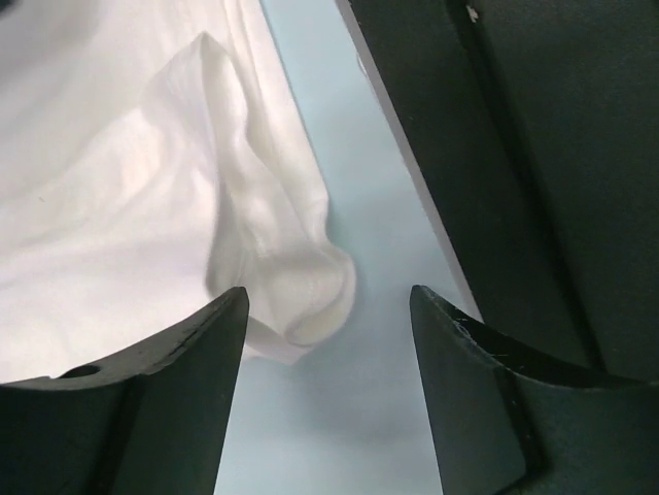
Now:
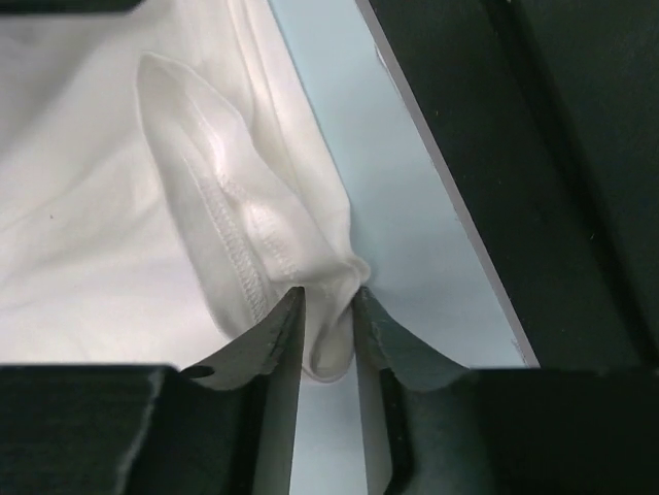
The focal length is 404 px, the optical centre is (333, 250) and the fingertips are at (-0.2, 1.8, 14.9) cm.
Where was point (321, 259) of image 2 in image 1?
[298, 245]
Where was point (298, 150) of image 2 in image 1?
[283, 143]
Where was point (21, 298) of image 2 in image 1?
[3, 279]
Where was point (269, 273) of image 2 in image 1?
[251, 257]
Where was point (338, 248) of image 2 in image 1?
[314, 236]
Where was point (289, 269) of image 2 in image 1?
[269, 253]
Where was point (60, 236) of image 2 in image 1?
[48, 218]
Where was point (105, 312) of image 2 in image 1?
[89, 295]
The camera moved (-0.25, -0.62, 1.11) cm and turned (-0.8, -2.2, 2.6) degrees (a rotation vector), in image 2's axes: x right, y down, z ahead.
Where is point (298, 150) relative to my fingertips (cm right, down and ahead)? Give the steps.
In image 1: (283, 143)
Lens distortion: small, but the parallax is too slight for a reliable depth
Estimated depth ≈ 14.0 cm
Right of the camera = (x − centre x) × depth / focal length = (298 − 333) × 14.0 / 404 = -1.2 cm
Down from the camera = (y − centre y) × depth / focal length = (150 − 250) × 14.0 / 404 = -3.5 cm
Offset = (right, down, depth) − fingertips = (-1.2, -3.5, 14.0) − (-0.2, 1.8, 14.9) = (-1.0, -5.3, -0.9) cm
If I closed now, would that point be between the fingertips? no
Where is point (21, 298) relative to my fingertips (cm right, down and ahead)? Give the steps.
In image 1: (3, 279)
Lens distortion: small, but the parallax is too slight for a reliable depth
Estimated depth ≈ 23.9 cm
Right of the camera ≈ -18.7 cm
Down from the camera ≈ 2.9 cm
Offset = (right, down, depth) − fingertips = (-18.7, 2.9, 23.9) − (-0.2, 1.8, 14.9) = (-18.5, 1.1, 9.0) cm
If I closed now, would that point be between the fingertips? no
